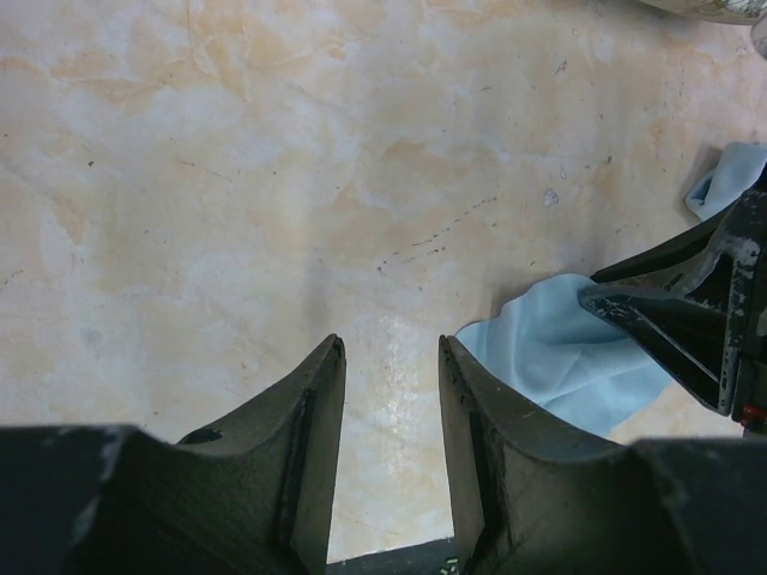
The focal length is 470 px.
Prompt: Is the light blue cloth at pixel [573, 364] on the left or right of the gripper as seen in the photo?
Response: right

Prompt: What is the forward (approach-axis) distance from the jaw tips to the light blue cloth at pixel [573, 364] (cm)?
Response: about 3.2 centimetres

